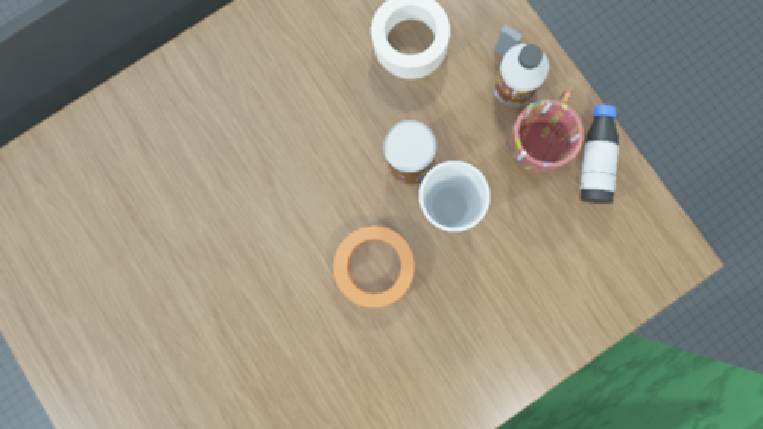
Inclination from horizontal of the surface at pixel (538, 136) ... 0 degrees
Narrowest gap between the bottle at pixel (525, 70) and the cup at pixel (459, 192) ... 134 mm
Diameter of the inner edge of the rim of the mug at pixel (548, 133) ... 80 mm
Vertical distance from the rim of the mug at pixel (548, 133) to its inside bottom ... 81 mm
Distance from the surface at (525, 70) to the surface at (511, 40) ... 79 mm
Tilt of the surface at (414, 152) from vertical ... 90 degrees
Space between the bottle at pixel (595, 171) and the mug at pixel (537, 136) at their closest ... 23 mm
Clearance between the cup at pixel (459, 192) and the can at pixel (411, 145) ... 11 mm
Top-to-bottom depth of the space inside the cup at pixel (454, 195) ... 127 mm
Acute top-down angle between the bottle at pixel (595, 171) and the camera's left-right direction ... 82 degrees
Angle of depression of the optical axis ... 84 degrees
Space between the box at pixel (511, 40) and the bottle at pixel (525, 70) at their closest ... 10 mm
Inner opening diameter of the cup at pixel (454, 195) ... 80 mm
